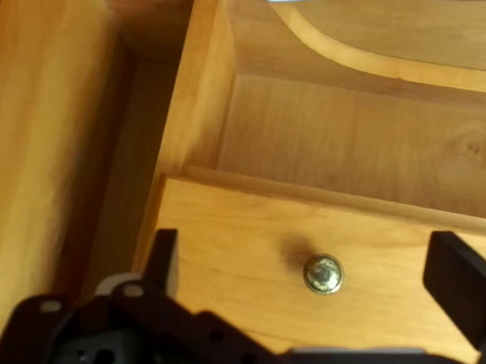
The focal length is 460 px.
Can you estimate how wide the knob @ (x=323, y=275) actually is? Round it.
About 0.02 m.

